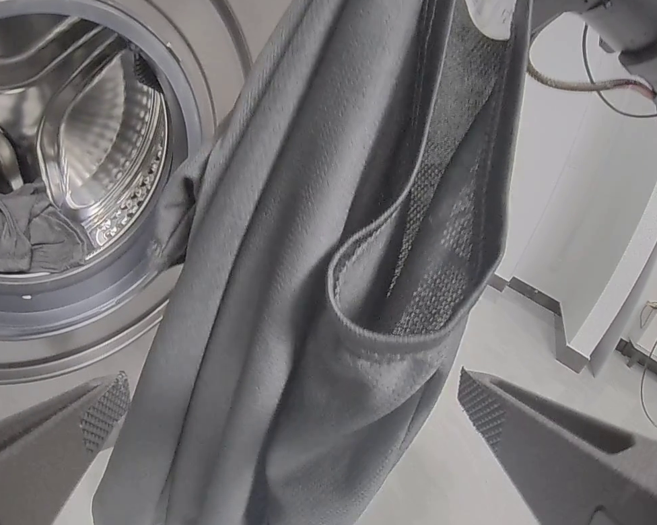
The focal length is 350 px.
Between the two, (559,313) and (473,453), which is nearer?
(473,453)

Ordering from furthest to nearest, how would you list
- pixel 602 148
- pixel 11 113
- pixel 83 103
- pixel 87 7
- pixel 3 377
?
1. pixel 602 148
2. pixel 83 103
3. pixel 11 113
4. pixel 3 377
5. pixel 87 7

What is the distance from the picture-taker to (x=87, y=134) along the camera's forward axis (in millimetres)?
465

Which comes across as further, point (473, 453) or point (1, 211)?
point (473, 453)

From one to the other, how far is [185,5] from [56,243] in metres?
0.333

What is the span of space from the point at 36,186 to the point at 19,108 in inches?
4.71

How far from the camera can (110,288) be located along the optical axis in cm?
34.3

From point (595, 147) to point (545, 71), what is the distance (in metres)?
0.609

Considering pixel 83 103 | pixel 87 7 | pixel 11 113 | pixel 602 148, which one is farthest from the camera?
pixel 602 148

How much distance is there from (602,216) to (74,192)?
2742 millimetres

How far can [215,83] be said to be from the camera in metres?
0.306

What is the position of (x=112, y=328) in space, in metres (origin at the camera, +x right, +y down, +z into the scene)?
(-0.251, 0.087, 0.370)

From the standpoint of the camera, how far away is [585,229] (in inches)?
83.80

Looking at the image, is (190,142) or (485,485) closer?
(190,142)

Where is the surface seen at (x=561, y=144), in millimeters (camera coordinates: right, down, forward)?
(1558, -714, 2014)

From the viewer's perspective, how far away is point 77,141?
1.481ft

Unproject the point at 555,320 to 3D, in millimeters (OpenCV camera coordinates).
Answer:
(1563, 439, 2245)

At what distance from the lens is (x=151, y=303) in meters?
0.398

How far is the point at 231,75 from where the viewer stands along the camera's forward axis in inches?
12.27

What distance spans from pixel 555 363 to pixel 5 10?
2.146m

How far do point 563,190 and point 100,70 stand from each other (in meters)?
2.617

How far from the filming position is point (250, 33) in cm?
29.3

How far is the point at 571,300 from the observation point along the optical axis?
2022 millimetres
